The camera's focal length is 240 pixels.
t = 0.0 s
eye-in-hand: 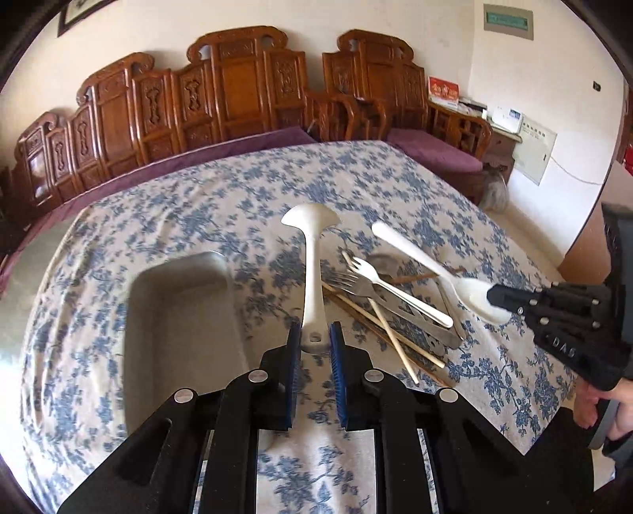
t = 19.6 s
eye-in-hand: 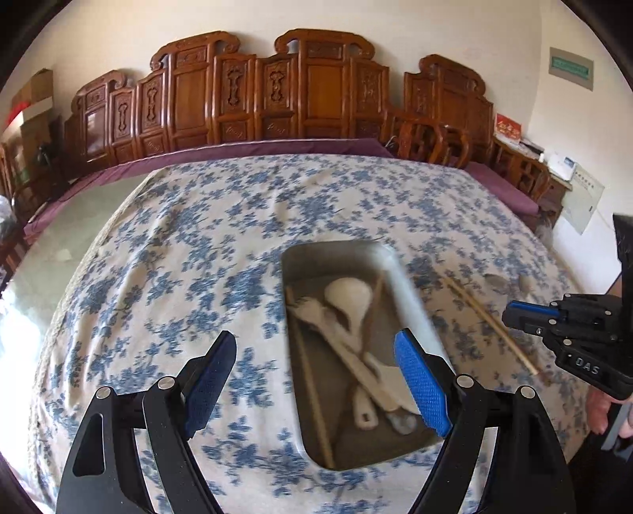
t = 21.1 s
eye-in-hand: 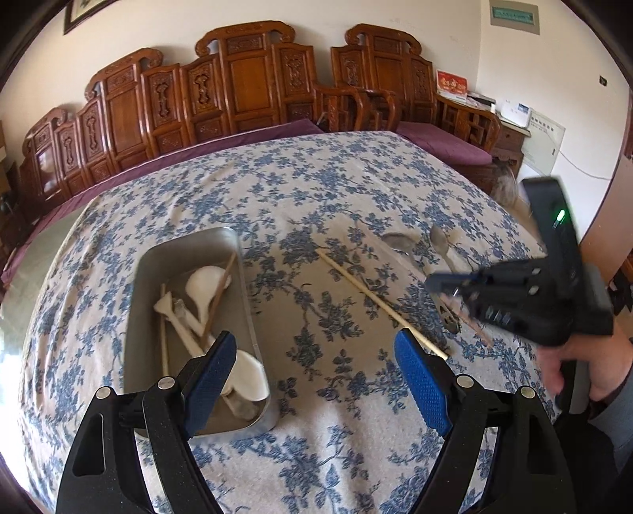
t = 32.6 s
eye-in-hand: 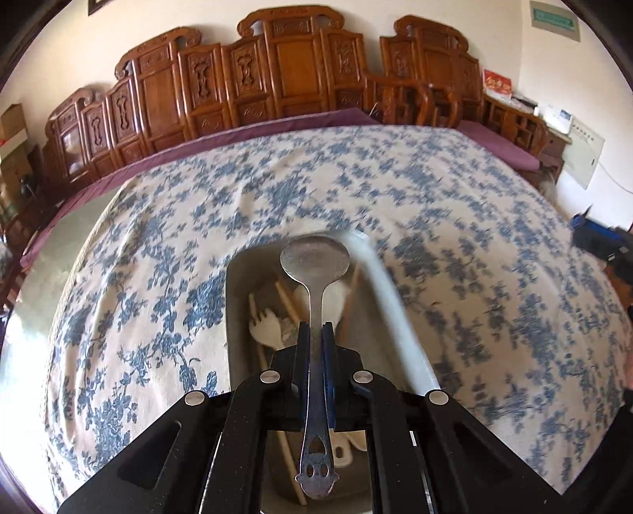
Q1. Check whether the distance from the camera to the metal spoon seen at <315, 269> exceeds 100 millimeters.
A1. Yes

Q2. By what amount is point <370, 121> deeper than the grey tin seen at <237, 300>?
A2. 698 millimeters

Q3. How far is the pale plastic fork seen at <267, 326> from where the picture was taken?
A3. 186 millimeters

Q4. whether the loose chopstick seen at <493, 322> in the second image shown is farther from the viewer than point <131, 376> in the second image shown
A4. Yes

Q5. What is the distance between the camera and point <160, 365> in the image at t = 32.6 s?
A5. 188 millimeters

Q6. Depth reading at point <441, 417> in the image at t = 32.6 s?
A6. 57 millimeters

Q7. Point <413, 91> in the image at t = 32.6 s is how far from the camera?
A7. 626 millimeters

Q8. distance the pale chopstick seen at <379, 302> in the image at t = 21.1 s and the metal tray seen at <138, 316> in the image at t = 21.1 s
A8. 248 millimeters

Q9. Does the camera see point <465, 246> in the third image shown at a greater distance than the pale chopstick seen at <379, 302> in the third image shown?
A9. Yes

